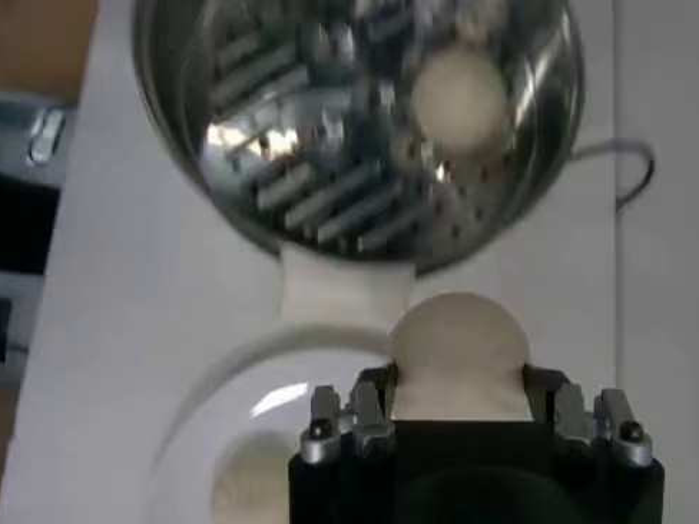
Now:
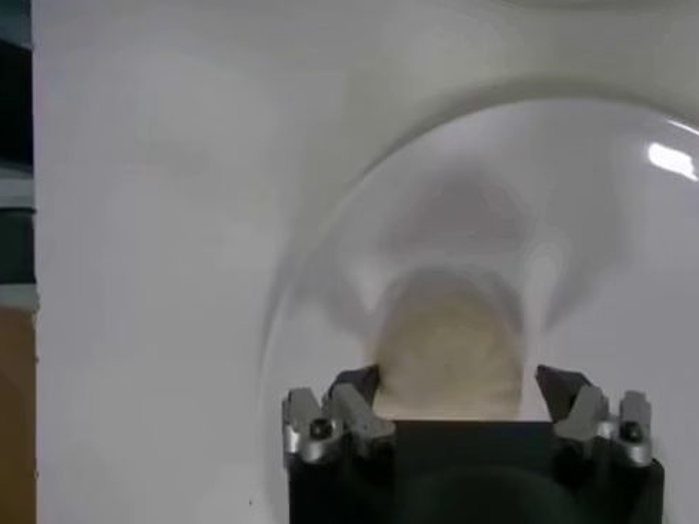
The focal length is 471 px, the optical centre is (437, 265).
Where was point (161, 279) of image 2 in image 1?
[96, 451]
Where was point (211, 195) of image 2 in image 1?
[138, 404]
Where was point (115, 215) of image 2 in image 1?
[77, 410]
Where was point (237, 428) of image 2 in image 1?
out of view
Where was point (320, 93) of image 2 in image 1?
[212, 353]
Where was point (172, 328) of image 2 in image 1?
[97, 481]
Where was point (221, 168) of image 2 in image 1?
[147, 389]
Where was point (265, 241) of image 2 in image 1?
[165, 433]
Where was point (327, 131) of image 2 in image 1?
[212, 374]
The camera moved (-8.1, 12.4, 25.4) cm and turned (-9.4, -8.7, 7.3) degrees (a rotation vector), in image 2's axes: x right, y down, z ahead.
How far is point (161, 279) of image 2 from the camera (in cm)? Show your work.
Same point in image 1: (96, 451)
Lens distortion: small
With the camera's turn undone = (96, 451) rotated by (9.4, 8.7, -7.3) degrees = (226, 386)
Shift in y = 386 - 279 = 107 px
Pixels from centre = 386 - 265 = 121 px
Depth = (focal length × move down - pixels from centre × move ahead) / shift = (471 × 12.4 - 121 × 25.4) / 107 = (5840.4 - 3073.4) / 107 = 2767 / 107 = 25.9 cm
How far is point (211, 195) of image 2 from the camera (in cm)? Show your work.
Same point in image 1: (138, 404)
Lens distortion: small
With the camera's turn undone = (138, 404) rotated by (9.4, 8.7, -7.3) degrees = (252, 344)
Shift in y = 344 - 195 = 149 px
Pixels from centre = 344 - 265 = 79 px
Depth = (focal length × move down - pixels from centre × move ahead) / shift = (471 × 12.4 - 79 × 25.4) / 149 = (5840.4 - 2006.6) / 149 = 3833.8 / 149 = 25.7 cm
